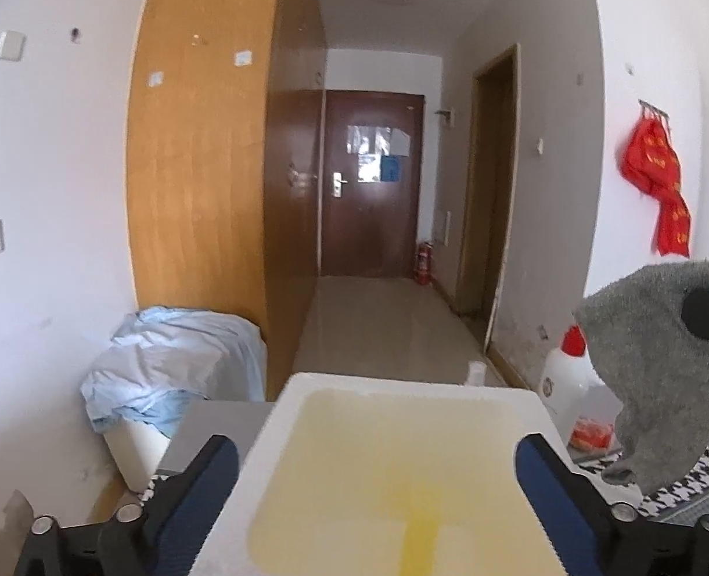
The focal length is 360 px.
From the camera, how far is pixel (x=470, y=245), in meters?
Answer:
2.697
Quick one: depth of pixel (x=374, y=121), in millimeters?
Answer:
3428
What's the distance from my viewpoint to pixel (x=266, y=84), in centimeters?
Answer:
110.3
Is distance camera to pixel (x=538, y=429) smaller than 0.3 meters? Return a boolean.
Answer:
True
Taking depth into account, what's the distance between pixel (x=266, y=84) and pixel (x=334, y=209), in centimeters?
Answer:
259.1
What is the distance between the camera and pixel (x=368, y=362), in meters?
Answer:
2.102
